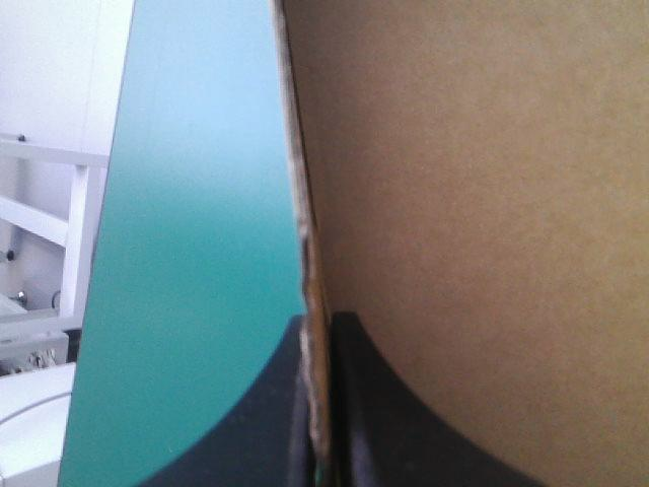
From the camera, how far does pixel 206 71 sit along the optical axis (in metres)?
0.393

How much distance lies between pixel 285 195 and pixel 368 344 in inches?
9.80

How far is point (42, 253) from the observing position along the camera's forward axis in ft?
7.013

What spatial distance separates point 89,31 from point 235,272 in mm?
1972

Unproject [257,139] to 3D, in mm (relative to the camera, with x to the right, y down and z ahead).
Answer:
(-45, -57, 359)

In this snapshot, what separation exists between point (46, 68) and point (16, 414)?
1.512 m

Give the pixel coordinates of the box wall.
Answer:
(477, 202)

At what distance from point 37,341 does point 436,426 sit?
6.449ft

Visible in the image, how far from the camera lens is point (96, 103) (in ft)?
6.360

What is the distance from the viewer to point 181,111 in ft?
1.351

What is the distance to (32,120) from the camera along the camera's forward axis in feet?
7.353

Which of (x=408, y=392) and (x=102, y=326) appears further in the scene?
(x=102, y=326)

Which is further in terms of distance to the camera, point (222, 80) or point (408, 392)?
point (222, 80)

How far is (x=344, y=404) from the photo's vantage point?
0.278 feet

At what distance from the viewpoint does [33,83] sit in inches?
88.33

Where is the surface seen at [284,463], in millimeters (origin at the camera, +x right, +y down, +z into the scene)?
(-4, 30, 63)

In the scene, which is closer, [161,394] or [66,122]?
[161,394]

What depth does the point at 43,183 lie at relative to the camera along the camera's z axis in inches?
82.70
